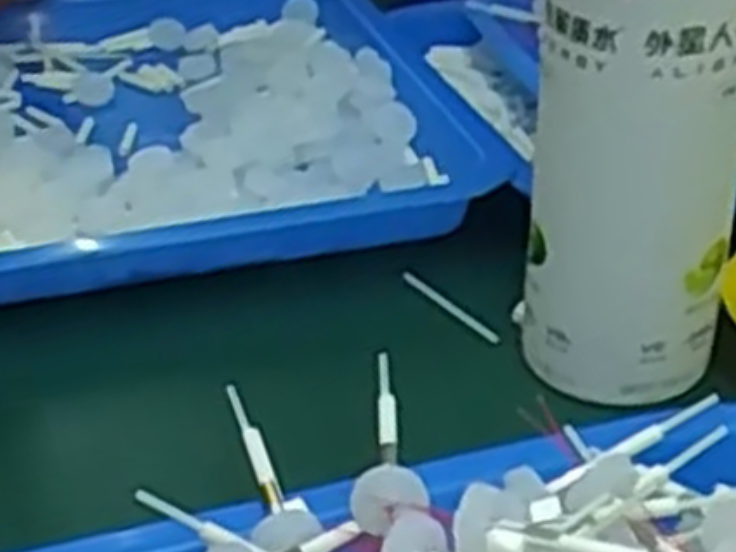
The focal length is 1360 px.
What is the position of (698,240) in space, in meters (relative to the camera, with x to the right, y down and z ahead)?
(0.109, -0.012, 0.463)

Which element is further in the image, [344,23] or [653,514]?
[344,23]

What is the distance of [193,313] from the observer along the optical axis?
1.805ft

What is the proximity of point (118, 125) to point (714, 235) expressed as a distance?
0.362 meters

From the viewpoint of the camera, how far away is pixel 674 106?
43.4 centimetres

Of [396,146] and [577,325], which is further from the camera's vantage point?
[396,146]

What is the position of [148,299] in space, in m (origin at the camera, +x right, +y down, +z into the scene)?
(-0.091, 0.010, 0.561)

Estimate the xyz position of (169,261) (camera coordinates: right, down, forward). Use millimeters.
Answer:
(-82, -6, 557)

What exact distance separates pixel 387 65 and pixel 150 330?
9.15 inches

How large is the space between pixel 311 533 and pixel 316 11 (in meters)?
0.510

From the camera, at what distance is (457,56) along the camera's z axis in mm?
763

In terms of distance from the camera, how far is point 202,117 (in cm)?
71.1

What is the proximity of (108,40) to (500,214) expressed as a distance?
32.5 cm

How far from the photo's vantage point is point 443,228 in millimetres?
585

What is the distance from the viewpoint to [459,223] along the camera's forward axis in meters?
0.585

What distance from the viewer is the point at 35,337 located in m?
0.533

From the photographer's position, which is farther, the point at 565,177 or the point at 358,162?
the point at 358,162

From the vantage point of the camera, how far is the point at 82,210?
1.948ft

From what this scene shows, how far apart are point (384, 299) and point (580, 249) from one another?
0.330ft

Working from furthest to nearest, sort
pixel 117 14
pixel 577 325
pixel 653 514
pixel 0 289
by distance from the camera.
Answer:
pixel 117 14
pixel 0 289
pixel 577 325
pixel 653 514

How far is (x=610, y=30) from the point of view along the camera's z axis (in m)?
0.429

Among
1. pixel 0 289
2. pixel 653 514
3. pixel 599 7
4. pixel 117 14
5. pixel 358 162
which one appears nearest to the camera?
pixel 653 514

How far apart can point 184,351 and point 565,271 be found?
0.149 m
